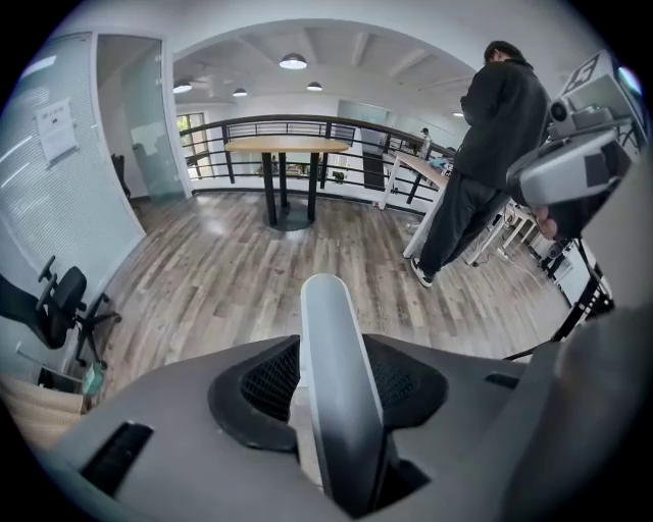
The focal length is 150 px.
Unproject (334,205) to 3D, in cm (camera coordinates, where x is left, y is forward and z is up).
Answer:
(-8.6, 185.1, 70.0)

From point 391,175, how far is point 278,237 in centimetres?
149.4

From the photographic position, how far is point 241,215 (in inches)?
59.56

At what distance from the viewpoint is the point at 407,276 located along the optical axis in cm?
120.1

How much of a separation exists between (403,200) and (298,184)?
5.174ft

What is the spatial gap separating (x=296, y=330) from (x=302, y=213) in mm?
1214

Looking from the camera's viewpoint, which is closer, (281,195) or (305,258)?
(305,258)

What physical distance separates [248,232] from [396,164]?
1.766 m

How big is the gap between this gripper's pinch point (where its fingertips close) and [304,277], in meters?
0.982

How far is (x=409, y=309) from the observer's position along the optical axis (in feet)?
3.248

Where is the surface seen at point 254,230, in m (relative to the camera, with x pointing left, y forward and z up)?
(0.684, 1.358, 0.288)

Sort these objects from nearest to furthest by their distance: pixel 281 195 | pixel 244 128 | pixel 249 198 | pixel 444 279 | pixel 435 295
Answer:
pixel 435 295
pixel 444 279
pixel 281 195
pixel 249 198
pixel 244 128

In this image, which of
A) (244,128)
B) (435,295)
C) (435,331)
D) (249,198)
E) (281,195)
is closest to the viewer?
(435,331)

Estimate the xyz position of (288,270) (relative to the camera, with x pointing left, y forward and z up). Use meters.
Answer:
(0.284, 1.100, -0.068)

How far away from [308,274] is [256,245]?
54.1 centimetres

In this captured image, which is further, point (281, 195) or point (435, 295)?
point (281, 195)

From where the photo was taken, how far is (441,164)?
3.184ft

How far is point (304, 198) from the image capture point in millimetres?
1886

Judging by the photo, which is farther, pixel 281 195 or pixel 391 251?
pixel 281 195

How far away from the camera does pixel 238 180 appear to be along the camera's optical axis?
198.4 centimetres

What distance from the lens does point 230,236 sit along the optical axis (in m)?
1.281

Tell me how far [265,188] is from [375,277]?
3.766 ft

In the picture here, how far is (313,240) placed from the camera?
1356mm

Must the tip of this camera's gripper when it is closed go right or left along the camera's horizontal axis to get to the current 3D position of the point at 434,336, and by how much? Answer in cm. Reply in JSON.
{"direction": "right", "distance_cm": 70.9}

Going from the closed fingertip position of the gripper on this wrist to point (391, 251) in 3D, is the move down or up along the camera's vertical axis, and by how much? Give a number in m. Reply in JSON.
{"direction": "up", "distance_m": 0.150}

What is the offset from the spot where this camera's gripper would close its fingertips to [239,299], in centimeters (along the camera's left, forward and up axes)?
(57.5, 79.0, -19.1)

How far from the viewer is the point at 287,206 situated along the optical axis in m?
1.690
